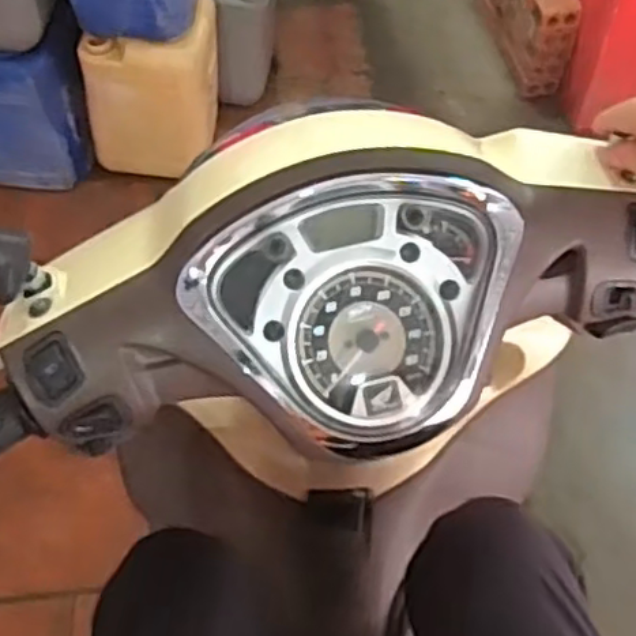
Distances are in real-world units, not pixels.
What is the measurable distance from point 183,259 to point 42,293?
89 millimetres

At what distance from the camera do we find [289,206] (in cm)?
48.5

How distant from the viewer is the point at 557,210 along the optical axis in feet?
1.60

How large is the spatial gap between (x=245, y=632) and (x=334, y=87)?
5.302ft

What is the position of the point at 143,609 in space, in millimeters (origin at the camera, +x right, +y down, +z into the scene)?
(-119, 191, 592)

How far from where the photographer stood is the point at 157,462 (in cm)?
86.2

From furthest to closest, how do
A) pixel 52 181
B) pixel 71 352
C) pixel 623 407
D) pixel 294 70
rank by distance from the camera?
pixel 294 70 > pixel 52 181 > pixel 623 407 > pixel 71 352

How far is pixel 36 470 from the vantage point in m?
1.46

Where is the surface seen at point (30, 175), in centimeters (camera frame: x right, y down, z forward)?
(-65.2, -32.6, 180.5)

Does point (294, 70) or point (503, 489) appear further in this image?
point (294, 70)

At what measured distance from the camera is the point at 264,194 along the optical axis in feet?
1.57

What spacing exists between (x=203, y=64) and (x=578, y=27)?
2.786ft

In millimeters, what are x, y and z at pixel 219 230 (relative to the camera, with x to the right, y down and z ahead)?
(-58, -53, 478)

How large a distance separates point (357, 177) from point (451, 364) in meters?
0.12

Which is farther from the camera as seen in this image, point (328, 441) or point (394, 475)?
point (394, 475)

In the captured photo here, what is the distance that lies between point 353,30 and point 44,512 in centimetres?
141.4

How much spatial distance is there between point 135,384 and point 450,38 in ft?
5.63

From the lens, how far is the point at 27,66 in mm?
1550

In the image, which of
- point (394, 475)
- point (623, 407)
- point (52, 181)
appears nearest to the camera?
point (394, 475)

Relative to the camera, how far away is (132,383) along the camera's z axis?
486mm

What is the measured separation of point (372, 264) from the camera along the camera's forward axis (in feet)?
1.60

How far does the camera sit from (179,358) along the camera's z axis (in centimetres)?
48.6

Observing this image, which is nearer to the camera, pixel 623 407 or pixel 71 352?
pixel 71 352
